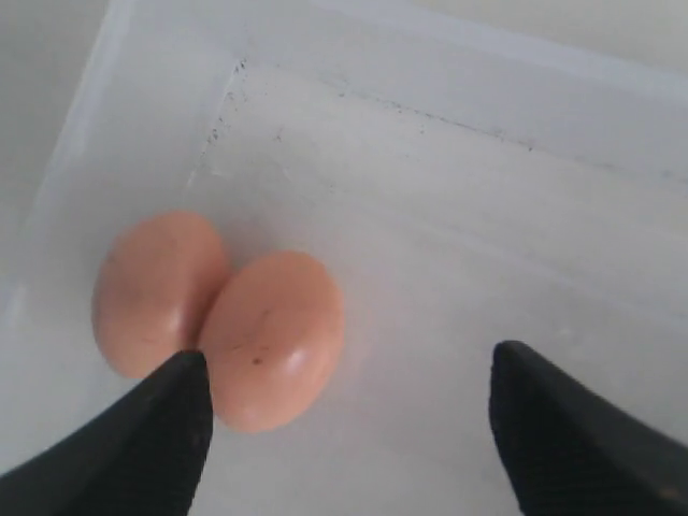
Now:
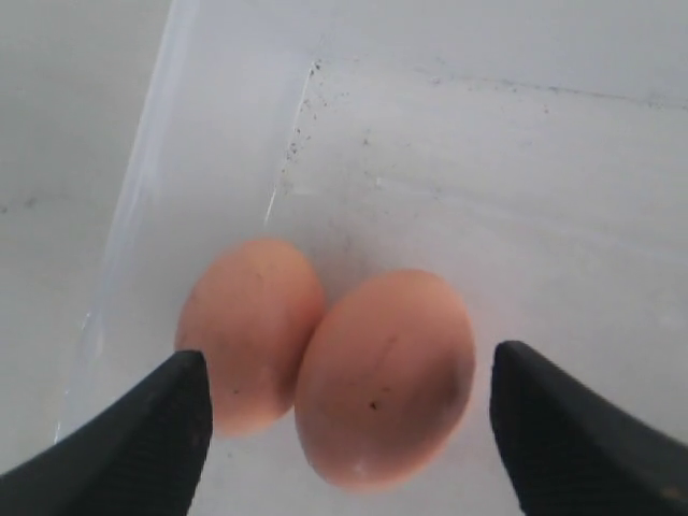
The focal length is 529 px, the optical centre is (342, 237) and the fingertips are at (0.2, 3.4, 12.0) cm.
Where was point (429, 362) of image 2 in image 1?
[305, 329]
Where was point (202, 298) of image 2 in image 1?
[121, 261]
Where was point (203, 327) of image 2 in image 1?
[121, 286]
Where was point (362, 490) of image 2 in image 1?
[251, 430]
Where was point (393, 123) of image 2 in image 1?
[303, 124]
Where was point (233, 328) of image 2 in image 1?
[148, 287]
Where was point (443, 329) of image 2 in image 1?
[319, 302]
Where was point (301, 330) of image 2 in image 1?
[206, 293]
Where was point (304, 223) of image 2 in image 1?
[218, 201]
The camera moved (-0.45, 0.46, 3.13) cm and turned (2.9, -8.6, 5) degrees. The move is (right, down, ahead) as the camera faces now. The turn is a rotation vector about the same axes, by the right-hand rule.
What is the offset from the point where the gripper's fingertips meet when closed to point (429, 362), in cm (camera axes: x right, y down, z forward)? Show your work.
Same point in image 1: (305, 329)
Lens distortion: small
With the camera's turn undone = (305, 329) rotated by (-2.9, 8.6, -5) degrees = (394, 357)
Disparity in x = 394 − 429 = -35 px
Pixels from centre = 394 − 342 = 52 px
Depth = (focal length × move right − pixels from centre × move ahead) ÷ disparity = (529 × (-0.45) − 52 × 3.13) ÷ (-35) = (-238.05 − 162.76) ÷ (-35) = -400.81 ÷ (-35) = 11.5 cm
Right of the camera = (x − centre x) × depth ÷ focal length = (429 − 342) × 11.5 ÷ 529 = 1.9 cm
Down from the camera = (y − centre y) × depth ÷ focal length = (362 − 237) × 11.5 ÷ 529 = 2.7 cm
Offset = (right, down, depth) − fingertips = (1.9, 2.7, 11.5) − (0.2, 3.4, 12.0) = (1.7, -0.7, -0.5) cm
Between the fingers? yes
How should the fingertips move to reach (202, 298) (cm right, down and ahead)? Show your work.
Same point in image 1: (121, 261)
Lens distortion: small, but the shift is too small to rely on once the turn is undone
Estimated depth ≈ 14.7 cm
Right of the camera = (x − centre x) × depth ÷ focal length = (202 − 342) × 14.7 ÷ 529 = -3.9 cm
Down from the camera = (y − centre y) × depth ÷ focal length = (298 − 237) × 14.7 ÷ 529 = 1.7 cm
Offset = (right, down, depth) − fingertips = (-3.9, 1.7, 14.7) − (0.2, 3.4, 12.0) = (-4.1, -1.7, 2.7) cm
Between the fingers? no
